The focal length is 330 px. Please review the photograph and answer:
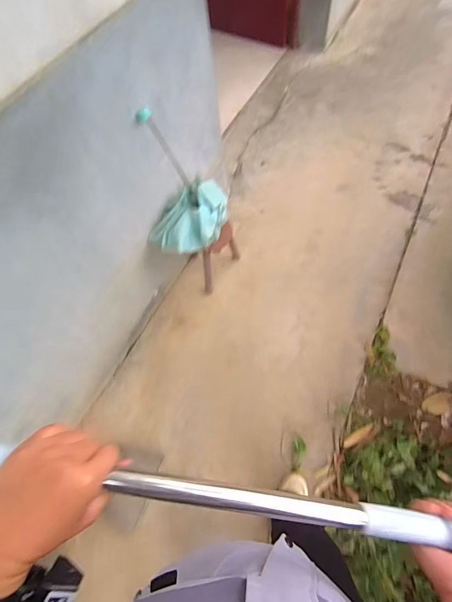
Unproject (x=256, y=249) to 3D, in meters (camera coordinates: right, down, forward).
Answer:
(0.153, -0.261, 1.651)

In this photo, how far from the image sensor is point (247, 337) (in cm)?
143.7

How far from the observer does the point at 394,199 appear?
1.705 metres

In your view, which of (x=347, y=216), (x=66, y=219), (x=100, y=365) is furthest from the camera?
(x=347, y=216)

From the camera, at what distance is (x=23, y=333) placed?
3.147ft

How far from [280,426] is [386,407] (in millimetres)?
437

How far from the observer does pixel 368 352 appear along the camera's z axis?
1408mm

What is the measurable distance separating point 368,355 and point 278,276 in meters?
0.528

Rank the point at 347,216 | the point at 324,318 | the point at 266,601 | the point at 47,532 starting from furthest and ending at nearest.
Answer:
the point at 347,216
the point at 324,318
the point at 47,532
the point at 266,601

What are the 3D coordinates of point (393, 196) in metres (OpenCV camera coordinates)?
(0.869, -0.542, 1.702)

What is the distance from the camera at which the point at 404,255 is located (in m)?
1.598

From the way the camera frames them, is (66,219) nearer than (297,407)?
Yes

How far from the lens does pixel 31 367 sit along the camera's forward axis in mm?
1024

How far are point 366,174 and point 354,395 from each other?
120.6 centimetres

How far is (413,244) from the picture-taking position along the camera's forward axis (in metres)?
1.613

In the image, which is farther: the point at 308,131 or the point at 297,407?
the point at 308,131

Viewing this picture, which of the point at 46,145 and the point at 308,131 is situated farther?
the point at 308,131

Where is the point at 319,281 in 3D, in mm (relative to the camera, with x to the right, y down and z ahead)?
(444, -93, 1559)

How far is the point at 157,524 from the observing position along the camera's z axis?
118.6 centimetres

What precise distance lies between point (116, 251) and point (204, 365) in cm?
59.7

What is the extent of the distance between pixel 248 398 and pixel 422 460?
2.149ft

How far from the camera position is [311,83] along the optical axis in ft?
7.335

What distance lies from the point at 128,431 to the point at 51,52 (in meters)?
1.200
